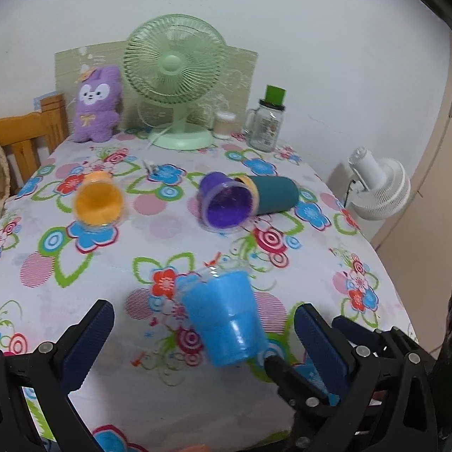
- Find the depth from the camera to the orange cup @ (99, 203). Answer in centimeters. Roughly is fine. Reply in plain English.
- It's 31 centimetres away.
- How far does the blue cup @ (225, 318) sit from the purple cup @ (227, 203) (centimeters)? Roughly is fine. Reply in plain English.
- Around 21 centimetres.
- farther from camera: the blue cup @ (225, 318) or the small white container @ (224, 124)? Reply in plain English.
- My answer is the small white container.
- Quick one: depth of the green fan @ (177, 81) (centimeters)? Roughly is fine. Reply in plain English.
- The camera is 34 centimetres from the green fan @ (177, 81).
